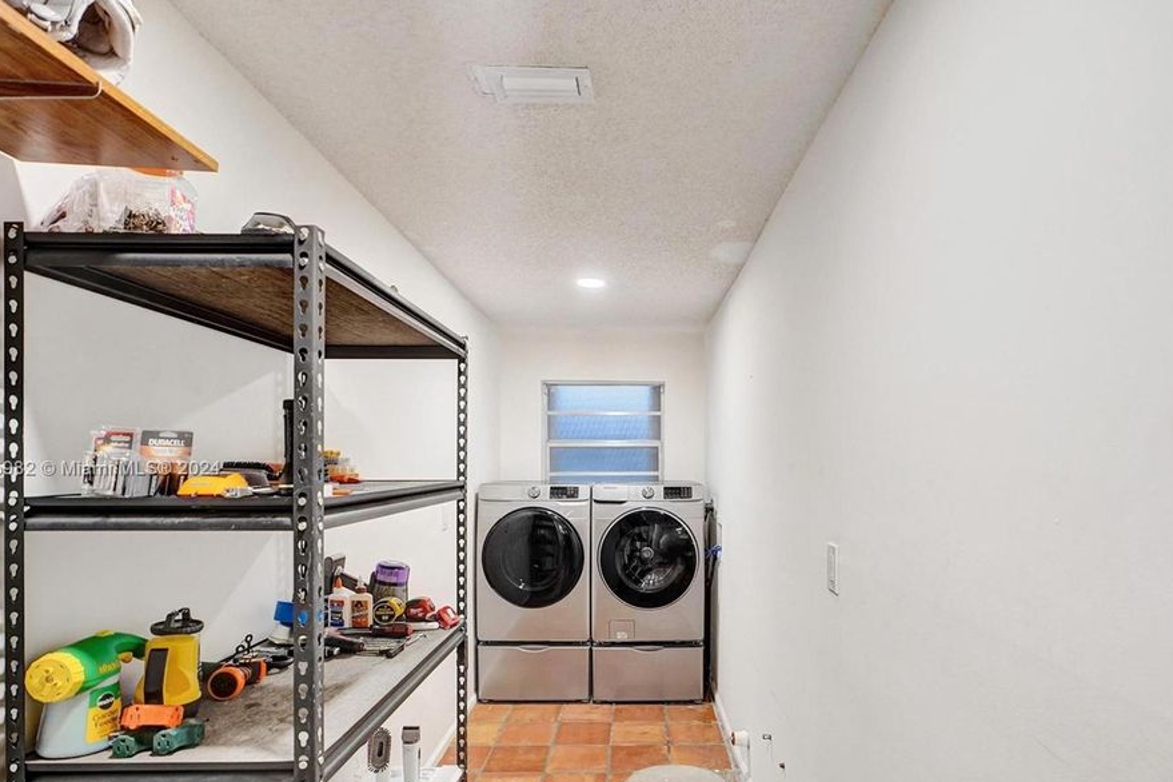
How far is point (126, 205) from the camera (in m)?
1.04
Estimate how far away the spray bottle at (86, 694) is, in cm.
101.0
